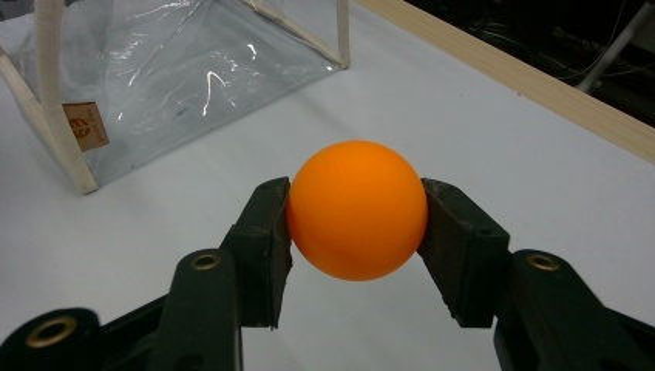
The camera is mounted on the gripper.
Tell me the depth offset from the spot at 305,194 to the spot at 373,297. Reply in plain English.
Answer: Around 4.5 inches deeper.
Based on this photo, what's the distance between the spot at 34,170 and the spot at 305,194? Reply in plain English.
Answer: About 10.0 inches.
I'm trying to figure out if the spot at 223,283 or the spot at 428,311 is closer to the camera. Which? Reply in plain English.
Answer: Going with the spot at 223,283.
